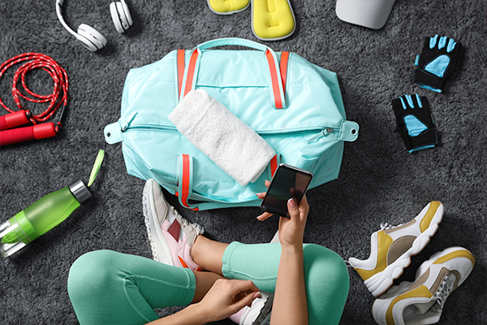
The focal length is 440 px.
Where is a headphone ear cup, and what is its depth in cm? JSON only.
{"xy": [91, 37], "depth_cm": 110.0}
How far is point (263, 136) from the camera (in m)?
0.972
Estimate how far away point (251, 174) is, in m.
0.936
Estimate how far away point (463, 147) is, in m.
1.113
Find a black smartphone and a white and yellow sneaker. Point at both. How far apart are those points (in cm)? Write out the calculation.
Black smartphone: at (286, 188), depth ~ 83.7 cm
White and yellow sneaker: at (397, 249), depth ~ 108.2 cm
Offset in the image plane ~ 34.1 cm
Depth offset = 108.2 - 83.7 = 24.5 cm
Distance = sqrt(offset in the image plane**2 + depth offset**2) = sqrt(34.1**2 + 24.5**2) = 42.0 cm
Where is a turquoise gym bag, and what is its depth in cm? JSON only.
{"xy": [252, 99], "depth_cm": 96.9}
